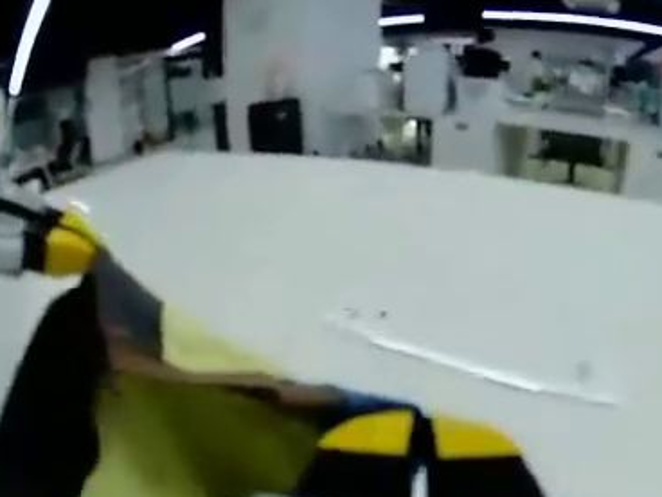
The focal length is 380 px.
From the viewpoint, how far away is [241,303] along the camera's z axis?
1.404 feet

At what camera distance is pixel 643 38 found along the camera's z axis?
11.874 ft

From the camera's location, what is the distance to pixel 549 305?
350mm

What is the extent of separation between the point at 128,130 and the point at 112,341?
6119mm

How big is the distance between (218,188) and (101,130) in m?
5.326

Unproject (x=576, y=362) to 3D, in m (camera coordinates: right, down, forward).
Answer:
(0.208, 0.104, 0.267)

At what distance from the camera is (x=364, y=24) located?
9.161 ft

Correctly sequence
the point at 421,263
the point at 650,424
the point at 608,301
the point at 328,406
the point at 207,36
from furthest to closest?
1. the point at 207,36
2. the point at 421,263
3. the point at 608,301
4. the point at 650,424
5. the point at 328,406

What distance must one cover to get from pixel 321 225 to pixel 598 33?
625.6 cm

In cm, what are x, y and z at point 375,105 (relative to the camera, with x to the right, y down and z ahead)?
(27.0, -96.2, 240.6)

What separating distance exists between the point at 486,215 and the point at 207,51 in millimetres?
3250

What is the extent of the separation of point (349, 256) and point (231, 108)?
2.908m

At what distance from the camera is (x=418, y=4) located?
4.859 m

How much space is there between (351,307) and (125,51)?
621.4 centimetres

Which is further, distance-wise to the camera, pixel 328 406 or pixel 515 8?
pixel 515 8

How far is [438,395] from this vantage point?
0.270m

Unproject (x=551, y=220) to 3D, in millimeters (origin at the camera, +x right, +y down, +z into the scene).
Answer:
(367, -46, 556)

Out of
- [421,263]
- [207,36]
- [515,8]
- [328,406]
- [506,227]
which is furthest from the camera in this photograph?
[515,8]

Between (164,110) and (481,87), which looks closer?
(481,87)

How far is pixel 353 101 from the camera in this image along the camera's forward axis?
2.531 m

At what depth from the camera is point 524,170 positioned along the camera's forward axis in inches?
104.52

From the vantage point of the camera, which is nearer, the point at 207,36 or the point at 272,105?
the point at 272,105

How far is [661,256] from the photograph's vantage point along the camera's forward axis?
1.295 feet
